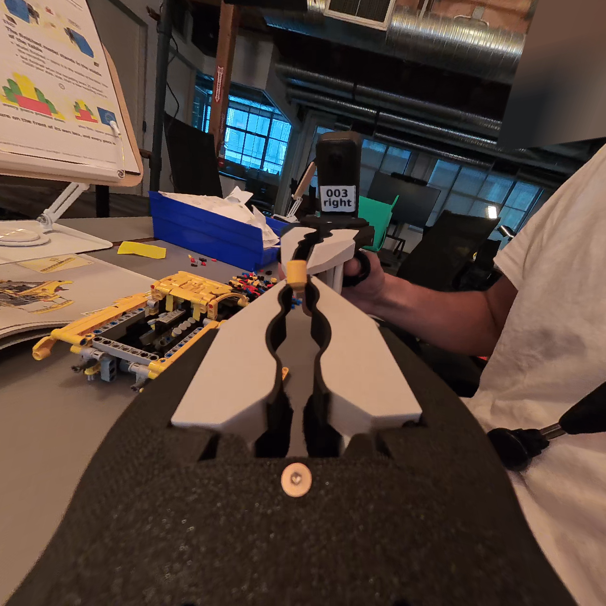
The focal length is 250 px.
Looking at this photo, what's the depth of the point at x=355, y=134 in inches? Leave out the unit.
9.7
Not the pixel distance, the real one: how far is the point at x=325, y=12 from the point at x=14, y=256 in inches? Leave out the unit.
146.9
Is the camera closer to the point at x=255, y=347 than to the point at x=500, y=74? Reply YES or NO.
YES
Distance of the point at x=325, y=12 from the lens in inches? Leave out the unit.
102.5
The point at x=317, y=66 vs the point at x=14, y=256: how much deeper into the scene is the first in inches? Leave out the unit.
154.5
